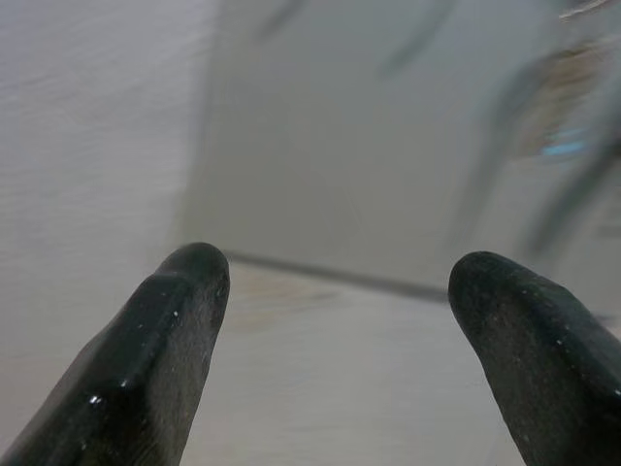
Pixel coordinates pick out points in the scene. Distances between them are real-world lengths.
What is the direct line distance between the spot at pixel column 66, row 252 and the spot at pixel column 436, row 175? 20.9 centimetres.
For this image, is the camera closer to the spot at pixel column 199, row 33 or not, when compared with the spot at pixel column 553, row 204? Yes.
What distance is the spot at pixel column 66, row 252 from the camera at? 21.5 centimetres.
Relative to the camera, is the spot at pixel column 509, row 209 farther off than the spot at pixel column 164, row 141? Yes.
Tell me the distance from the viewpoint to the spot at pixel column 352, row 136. 20.6 centimetres.
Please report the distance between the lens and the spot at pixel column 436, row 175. 21.8 centimetres.
